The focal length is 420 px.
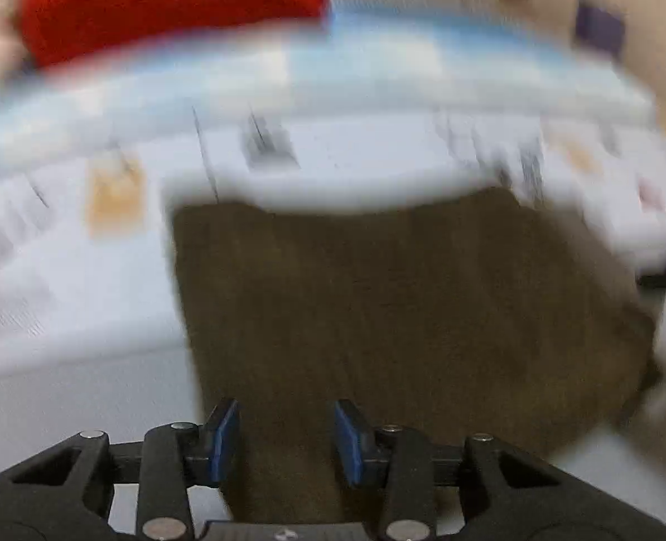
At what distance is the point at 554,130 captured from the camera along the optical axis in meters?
0.597

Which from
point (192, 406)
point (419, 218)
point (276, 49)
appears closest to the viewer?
point (192, 406)

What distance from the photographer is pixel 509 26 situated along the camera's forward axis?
1.155 m

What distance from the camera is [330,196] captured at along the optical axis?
411mm

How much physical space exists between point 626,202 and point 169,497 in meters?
0.640

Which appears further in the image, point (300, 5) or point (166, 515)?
point (300, 5)

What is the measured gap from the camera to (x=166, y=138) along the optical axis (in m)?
0.459

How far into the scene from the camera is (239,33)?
696mm

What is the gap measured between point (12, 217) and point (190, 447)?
1.357 ft

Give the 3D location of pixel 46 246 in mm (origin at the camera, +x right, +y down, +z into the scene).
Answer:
(-268, -29, 329)

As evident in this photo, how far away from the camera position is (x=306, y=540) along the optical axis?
56 millimetres

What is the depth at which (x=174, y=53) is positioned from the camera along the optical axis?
0.647 meters

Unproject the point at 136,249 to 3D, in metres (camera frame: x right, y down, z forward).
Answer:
(-0.169, -0.021, 0.337)

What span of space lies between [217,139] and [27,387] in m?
0.340

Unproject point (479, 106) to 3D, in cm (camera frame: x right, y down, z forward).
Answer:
(23.6, -26.2, 60.4)

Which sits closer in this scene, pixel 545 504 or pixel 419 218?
pixel 545 504

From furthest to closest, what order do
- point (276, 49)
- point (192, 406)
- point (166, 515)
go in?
1. point (276, 49)
2. point (192, 406)
3. point (166, 515)

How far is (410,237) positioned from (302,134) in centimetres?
25.8

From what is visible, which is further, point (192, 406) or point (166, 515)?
point (192, 406)

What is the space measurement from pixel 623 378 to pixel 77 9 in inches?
34.18

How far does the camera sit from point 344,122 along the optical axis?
0.513 meters

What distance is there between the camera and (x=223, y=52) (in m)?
0.651

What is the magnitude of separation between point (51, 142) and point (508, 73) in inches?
32.75
